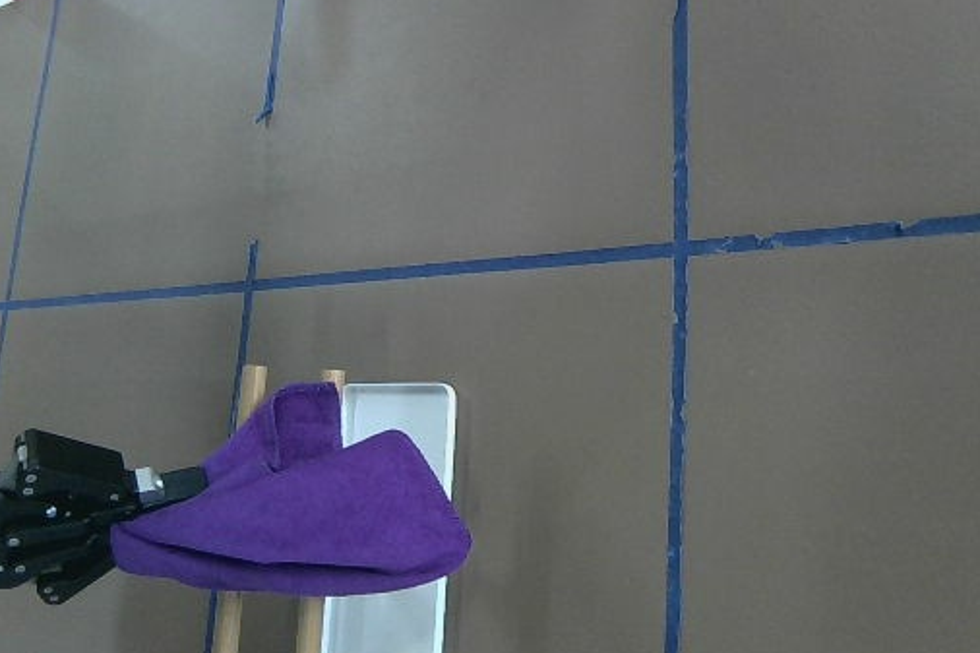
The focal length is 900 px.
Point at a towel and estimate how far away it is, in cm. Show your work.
Location: (303, 512)
Opposite edges: (291, 386), (291, 593)
Size in pixels = 593 - 386 = 207 px
Physical size: about 12.7 cm
Distance from the camera = focal length * physical size / size in pixels = 900 * 12.7 / 207 = 55.2 cm
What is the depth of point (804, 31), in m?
0.554
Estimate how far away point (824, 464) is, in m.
0.500
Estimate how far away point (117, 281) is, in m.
0.912
